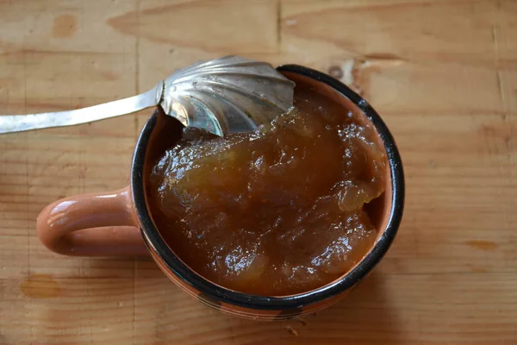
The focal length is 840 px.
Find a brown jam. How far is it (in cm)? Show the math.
Position in the image: (273, 200)
Opposite edges: (158, 228), (385, 167)
Apparent size = √((385 − 158)² + (228 − 167)²) = 235 px
True size ≈ 7.9 cm
Depth = focal length × true size ÷ apparent size = 840 × 7.9 ÷ 235 = 28.2 cm
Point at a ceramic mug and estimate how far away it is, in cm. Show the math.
Position in the image: (143, 238)
Opposite edges: (40, 235), (401, 197)
Apparent size = √((401 − 40)² + (235 − 197)²) = 363 px
True size ≈ 12.4 cm
Depth = focal length × true size ÷ apparent size = 840 × 12.4 ÷ 363 = 28.7 cm
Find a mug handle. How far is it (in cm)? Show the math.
Position in the image: (92, 226)
Opposite edges: (37, 224), (138, 227)
Apparent size = √((138 − 37)² + (227 − 224)²) = 101 px
True size ≈ 3.5 cm
Depth = focal length × true size ÷ apparent size = 840 × 3.5 ÷ 101 = 29.1 cm
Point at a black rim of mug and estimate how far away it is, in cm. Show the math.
Position in the image: (276, 300)
Opposite edges: (152, 248), (402, 186)
Apparent size = √((402 − 152)² + (248 − 186)²) = 258 px
True size ≈ 8.4 cm
Depth = focal length × true size ÷ apparent size = 840 × 8.4 ÷ 258 = 27.3 cm
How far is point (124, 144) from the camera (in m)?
0.344
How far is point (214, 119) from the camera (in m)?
0.288
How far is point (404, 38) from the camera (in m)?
0.364
